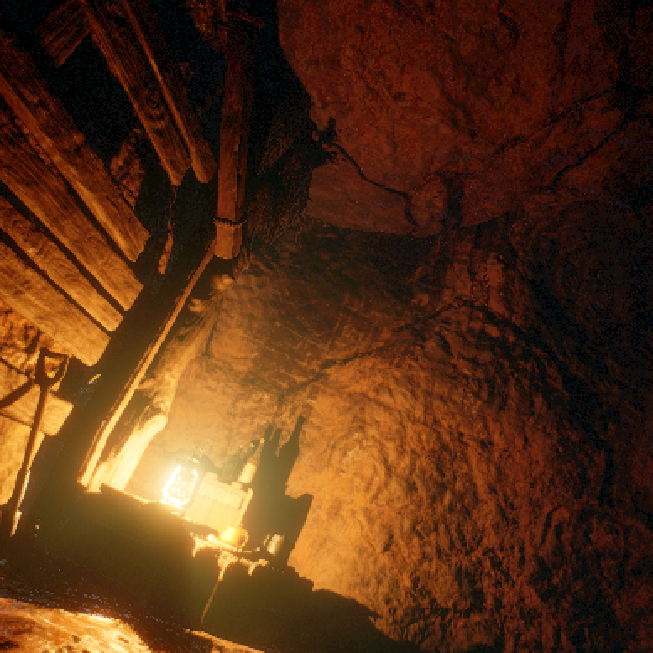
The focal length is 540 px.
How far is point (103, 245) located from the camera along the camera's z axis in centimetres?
361

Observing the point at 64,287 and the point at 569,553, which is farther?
the point at 569,553

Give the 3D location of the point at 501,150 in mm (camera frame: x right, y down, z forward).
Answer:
(1598, -1612, 4974)

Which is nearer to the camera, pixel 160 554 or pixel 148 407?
pixel 160 554

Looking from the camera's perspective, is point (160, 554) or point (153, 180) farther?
point (153, 180)

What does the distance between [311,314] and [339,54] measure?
2.90 meters

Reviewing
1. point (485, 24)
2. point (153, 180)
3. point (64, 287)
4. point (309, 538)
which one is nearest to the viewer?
point (64, 287)

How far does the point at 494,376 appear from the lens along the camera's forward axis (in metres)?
5.52

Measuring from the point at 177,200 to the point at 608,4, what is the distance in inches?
145

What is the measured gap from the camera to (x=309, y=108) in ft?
17.4

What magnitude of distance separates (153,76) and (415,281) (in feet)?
12.3

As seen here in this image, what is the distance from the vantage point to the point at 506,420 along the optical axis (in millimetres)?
5429

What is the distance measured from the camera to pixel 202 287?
187 inches

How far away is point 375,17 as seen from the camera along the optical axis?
4302mm

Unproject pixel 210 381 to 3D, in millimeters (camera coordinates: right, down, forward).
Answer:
(-1324, 637, 6095)

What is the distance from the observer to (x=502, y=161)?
5102 mm

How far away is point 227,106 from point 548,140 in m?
2.66

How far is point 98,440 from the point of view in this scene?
381cm

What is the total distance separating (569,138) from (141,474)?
17.1 feet

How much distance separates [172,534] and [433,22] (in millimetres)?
4113

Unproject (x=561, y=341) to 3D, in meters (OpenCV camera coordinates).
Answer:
(2.46, 0.16, 5.65)

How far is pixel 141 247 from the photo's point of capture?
3.98 m

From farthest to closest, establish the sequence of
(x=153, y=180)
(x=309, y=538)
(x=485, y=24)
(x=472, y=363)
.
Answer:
1. (x=472, y=363)
2. (x=309, y=538)
3. (x=153, y=180)
4. (x=485, y=24)
